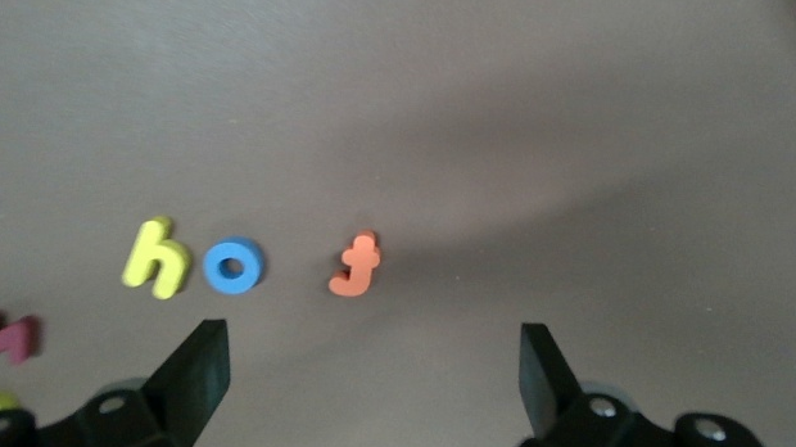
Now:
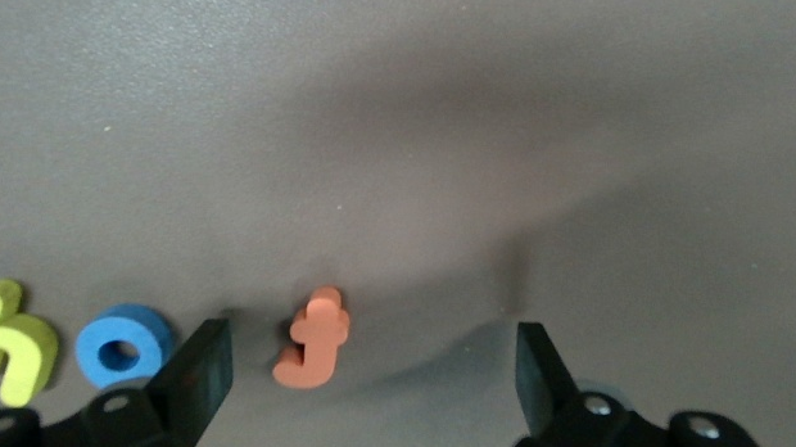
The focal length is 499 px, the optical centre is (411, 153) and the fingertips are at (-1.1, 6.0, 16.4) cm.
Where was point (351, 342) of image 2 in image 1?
[382, 266]
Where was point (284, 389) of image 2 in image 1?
[336, 296]
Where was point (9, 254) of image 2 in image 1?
[164, 200]
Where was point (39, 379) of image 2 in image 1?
[178, 282]
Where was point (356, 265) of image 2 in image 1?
[387, 217]
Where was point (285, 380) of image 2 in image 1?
[337, 290]
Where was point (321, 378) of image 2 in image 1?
[361, 289]
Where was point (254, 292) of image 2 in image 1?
[319, 231]
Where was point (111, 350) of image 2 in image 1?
[225, 265]
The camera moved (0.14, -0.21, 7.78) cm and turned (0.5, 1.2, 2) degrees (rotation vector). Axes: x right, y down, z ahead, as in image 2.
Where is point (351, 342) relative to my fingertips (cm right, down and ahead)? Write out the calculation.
Same point in image 1: (382, 266)
Lens distortion: small
With the camera's turn undone = (382, 266) rotated by (-0.5, -1.2, -2) degrees = (375, 272)
Shift in y = 272 − 342 = -70 px
Pixels from centre = 272 − 153 = 119 px
Depth = (focal length × move down − pixels from centre × move ahead) ÷ shift = (499 × (-0.21) − 119 × 7.78) ÷ (-70) = (-104.79 − 925.82) ÷ (-70) = -1030.61 ÷ (-70) = 14.7 cm
Right of the camera = (x − centre x) × depth ÷ focal length = (351 − 411) × 14.7 ÷ 499 = -1.8 cm
Down from the camera = (y − centre y) × depth ÷ focal length = (342 − 153) × 14.7 ÷ 499 = 5.6 cm
Offset = (right, down, depth) − fingertips = (-1.8, 5.6, 14.7) − (-1.1, 6.0, 16.4) = (-0.7, -0.4, -1.7) cm
Between the fingers? yes
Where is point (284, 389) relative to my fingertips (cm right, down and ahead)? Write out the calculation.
Same point in image 1: (336, 296)
Lens distortion: small
With the camera's turn undone = (336, 296) rotated by (-0.5, -1.2, -2) degrees = (330, 304)
Shift in y = 304 − 389 = -85 px
Pixels from centre = 304 − 153 = 151 px
Depth = (focal length × move down − pixels from centre × move ahead) ÷ shift = (499 × (-0.21) − 151 × 7.78) ÷ (-85) = (-104.79 − 1174.78) ÷ (-85) = -1279.57 ÷ (-85) = 15.1 cm
Right of the camera = (x − centre x) × depth ÷ focal length = (284 − 411) × 15.1 ÷ 499 = -3.8 cm
Down from the camera = (y − centre y) × depth ÷ focal length = (389 − 153) × 15.1 ÷ 499 = 7.1 cm
Offset = (right, down, depth) − fingertips = (-3.8, 7.1, 15.1) − (-1.1, 6.0, 16.4) = (-2.7, 1.1, -1.3) cm
Between the fingers? maybe
